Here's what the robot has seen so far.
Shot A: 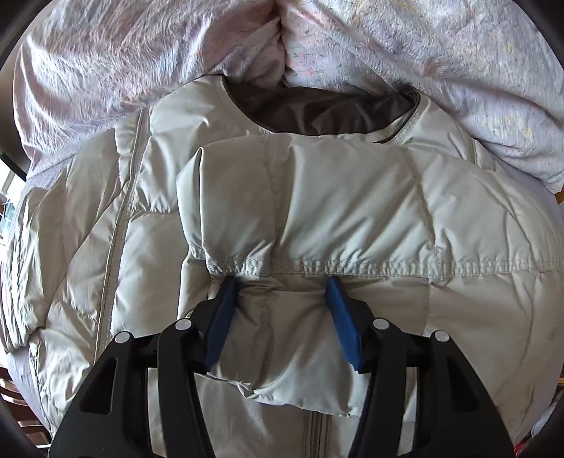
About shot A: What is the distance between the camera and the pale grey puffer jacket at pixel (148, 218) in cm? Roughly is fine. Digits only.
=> 13
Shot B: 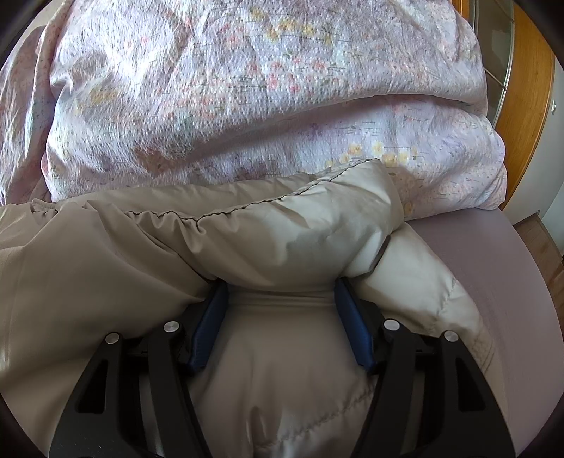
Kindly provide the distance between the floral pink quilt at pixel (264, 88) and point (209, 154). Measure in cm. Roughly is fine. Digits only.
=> 7
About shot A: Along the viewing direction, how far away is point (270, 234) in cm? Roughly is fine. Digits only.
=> 10
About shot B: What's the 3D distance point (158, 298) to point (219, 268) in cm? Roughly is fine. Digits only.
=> 3
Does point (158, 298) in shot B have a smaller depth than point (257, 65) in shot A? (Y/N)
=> Y
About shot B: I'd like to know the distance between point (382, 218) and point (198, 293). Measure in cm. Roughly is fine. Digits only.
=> 10
